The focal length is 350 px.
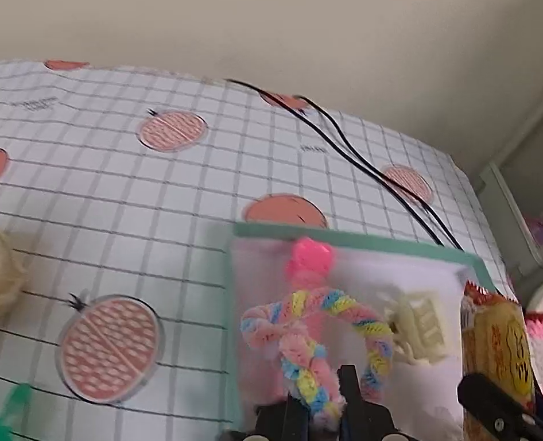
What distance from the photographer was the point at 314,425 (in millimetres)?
83

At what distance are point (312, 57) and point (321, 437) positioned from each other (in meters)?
0.449

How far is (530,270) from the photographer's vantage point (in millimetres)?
374

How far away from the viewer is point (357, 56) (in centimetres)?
42.8

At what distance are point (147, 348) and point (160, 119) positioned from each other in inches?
9.02

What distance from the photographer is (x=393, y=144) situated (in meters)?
0.429

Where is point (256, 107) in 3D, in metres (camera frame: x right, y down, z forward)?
(-0.019, -0.130, 0.391)

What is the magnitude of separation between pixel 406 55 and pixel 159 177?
35.4 cm

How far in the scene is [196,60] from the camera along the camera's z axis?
0.438 meters

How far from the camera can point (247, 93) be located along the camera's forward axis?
16.06 inches

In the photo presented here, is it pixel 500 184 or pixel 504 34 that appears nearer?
pixel 504 34

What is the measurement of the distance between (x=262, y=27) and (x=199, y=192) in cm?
26.1

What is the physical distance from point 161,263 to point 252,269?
0.209ft

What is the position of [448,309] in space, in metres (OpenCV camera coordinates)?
(0.152, 0.074, 0.270)

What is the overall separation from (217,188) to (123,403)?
181 millimetres

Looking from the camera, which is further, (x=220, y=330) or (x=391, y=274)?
(x=391, y=274)

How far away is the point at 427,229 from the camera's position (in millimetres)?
334

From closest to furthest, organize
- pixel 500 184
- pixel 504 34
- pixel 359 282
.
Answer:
pixel 359 282, pixel 504 34, pixel 500 184

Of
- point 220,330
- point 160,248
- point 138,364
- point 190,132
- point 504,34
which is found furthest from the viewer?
point 504,34

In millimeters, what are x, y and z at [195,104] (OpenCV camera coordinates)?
(-84, -128, 365)

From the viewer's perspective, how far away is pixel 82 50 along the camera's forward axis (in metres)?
0.409

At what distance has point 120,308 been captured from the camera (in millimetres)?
201

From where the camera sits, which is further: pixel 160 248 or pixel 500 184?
pixel 500 184
